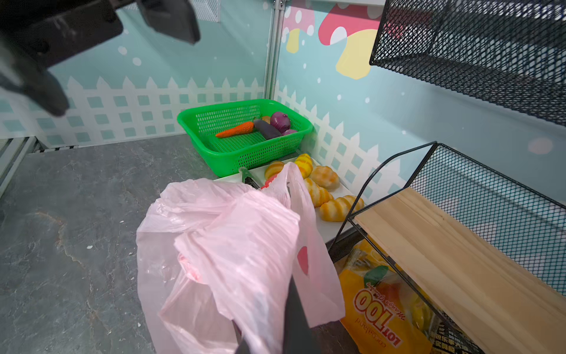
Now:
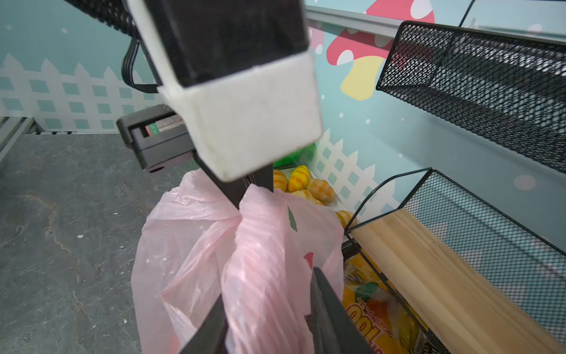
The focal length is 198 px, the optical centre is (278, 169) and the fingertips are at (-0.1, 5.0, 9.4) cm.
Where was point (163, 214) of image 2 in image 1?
[148, 227]
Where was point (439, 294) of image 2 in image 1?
[451, 273]
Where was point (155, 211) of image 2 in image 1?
[142, 224]
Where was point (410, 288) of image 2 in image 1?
[418, 269]
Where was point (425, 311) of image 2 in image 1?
[435, 292]
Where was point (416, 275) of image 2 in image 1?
[425, 256]
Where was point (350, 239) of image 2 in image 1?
[355, 225]
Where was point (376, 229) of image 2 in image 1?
[380, 212]
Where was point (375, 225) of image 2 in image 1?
[380, 208]
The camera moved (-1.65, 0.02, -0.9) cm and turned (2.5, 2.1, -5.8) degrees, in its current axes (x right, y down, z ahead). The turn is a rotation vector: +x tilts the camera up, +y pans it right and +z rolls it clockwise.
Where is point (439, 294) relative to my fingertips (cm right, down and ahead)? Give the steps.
In image 1: (451, 273)
Lens distortion: small
Corrected for the turn = (451, 273) rotated by (-2.5, -2.1, 5.8) degrees = (431, 298)
Parallax in x = 431 - 439 = -8 px, too small to triangulate
Estimated depth ≈ 24.1 cm
Right of the camera ≈ 19.7 cm
Down from the camera ≈ 14.3 cm
From the fingertips = (right, down, depth) - fingertips = (19.7, 14.3, 24.1) - (-0.1, 5.0, 9.4) = (19.8, 9.3, 14.7) cm
Between the fingers? no
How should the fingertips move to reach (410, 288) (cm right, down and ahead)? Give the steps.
In image 1: (418, 269)
Lens distortion: small, but non-square pixels can throw off triangulation
Estimated depth ≈ 23.8 cm
Right of the camera ≈ 15.9 cm
Down from the camera ≈ 13.4 cm
From the fingertips = (right, down, depth) - fingertips = (15.9, 13.4, 23.8) - (-0.1, 5.0, 9.4) = (16.0, 8.4, 14.4) cm
Between the fingers? no
